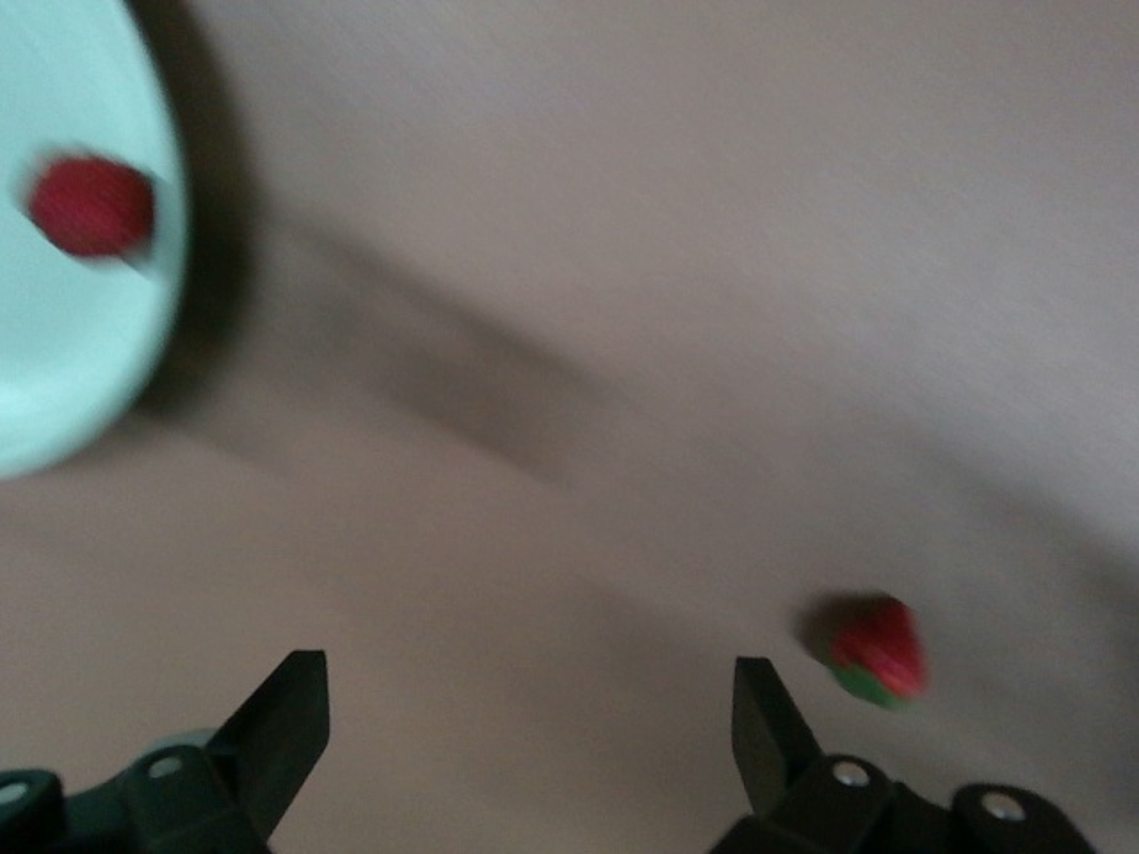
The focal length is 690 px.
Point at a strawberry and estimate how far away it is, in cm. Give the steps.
Pixel: (93, 203)
Edges: (91, 155), (91, 257)
Span in the image = 257 - 155 = 102 px
True span ≈ 2.8 cm
Depth = focal length * true span / span in the image = 690 * 2.8 / 102 = 18.9 cm
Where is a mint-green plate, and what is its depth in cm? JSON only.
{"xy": [84, 324], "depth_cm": 21.9}
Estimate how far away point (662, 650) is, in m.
0.268
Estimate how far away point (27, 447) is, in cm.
21.9
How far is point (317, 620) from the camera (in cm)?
26.8
